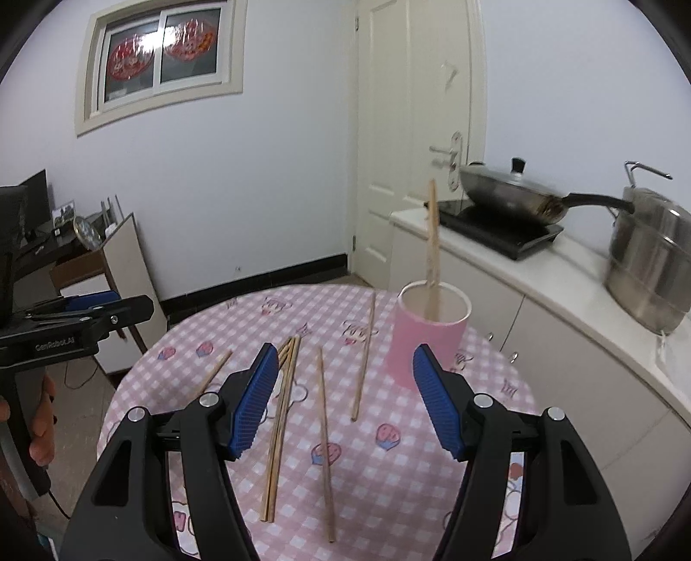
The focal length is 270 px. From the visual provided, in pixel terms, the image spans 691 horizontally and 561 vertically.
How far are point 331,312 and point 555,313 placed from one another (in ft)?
1.239

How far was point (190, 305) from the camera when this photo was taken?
154.7 cm

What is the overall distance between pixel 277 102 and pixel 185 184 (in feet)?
2.297

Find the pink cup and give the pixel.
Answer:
[427,338]

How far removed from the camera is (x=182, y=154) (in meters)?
1.155

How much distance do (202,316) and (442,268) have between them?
0.486 m

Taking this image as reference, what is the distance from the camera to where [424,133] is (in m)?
1.043

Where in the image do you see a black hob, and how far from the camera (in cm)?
(497,229), 49.9 cm

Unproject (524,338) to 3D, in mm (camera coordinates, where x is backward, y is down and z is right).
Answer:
(-399, 105, 330)

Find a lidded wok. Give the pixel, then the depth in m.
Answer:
[510,190], 0.459 m

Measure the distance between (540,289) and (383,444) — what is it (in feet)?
1.173

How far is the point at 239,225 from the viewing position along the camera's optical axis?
1.520 metres

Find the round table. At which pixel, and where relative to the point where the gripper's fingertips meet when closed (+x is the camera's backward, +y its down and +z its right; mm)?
(432,483), offset (-61, 157, 83)

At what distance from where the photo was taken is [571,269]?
435 mm

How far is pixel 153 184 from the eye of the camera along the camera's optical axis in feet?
3.732

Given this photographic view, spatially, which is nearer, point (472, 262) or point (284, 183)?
point (472, 262)

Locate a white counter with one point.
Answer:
[575,298]

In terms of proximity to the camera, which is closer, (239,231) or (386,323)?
(386,323)

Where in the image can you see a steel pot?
[652,268]

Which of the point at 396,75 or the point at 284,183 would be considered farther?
the point at 284,183

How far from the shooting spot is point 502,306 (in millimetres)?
436

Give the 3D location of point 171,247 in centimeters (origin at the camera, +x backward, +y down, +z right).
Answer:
(-135.2, -20.0, -103.0)

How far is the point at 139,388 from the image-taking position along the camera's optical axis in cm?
26.5
